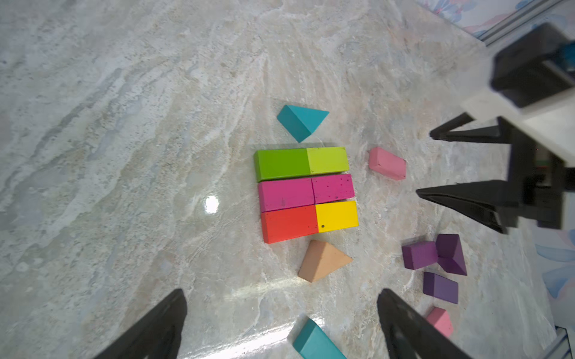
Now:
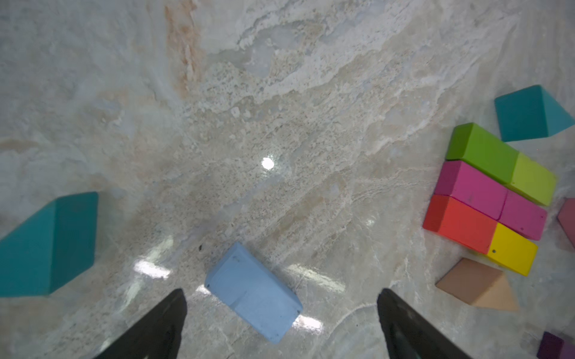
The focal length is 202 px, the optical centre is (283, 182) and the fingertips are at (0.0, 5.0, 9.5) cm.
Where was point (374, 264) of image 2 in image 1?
[235, 296]
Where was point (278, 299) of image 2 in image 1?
out of view
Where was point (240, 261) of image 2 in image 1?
out of view
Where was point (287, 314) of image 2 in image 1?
out of view
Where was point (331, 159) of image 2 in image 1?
[149, 244]
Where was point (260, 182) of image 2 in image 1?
[83, 307]
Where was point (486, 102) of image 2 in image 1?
[271, 123]
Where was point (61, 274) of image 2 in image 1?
out of view
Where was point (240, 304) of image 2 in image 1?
out of view
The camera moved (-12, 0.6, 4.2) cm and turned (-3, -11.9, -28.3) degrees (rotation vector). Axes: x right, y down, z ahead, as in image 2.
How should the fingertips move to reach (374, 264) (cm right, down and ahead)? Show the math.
Same point in image 1: (235, 296)
Lens distortion: small
With the camera's turn undone = (235, 296) rotated by (3, 11.9, 28.3) degrees = (235, 254)
Parallax in x = 235 - 374 = -139 px
Pixels from centre = 235 - 283 = -48 px
Depth = (focal length * move right - pixels from centre * move ahead) / parallax = (202 * (-12) - (-48) * 4.2) / (-139) = (-2424 - (-201.6)) / (-139) = -2222.4 / (-139) = 16.0 cm
Right of the camera ≈ 7.3 cm
Down from the camera ≈ 6.1 cm
Offset = (right, down, depth) - fingertips = (7.3, 6.1, 16.0) - (0.0, 5.0, 9.5) = (7.3, 1.1, 6.5) cm
Between the fingers? no
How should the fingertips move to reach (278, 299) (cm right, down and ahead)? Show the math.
Same point in image 1: out of view, so can't triangulate
Depth ≈ 12.9 cm
Right of the camera ≈ -0.3 cm
Down from the camera ≈ 7.0 cm
Offset = (right, down, depth) - fingertips = (-0.3, 7.0, 12.9) - (0.0, 5.0, 9.5) = (-0.3, 2.0, 3.4) cm
Between the fingers? no
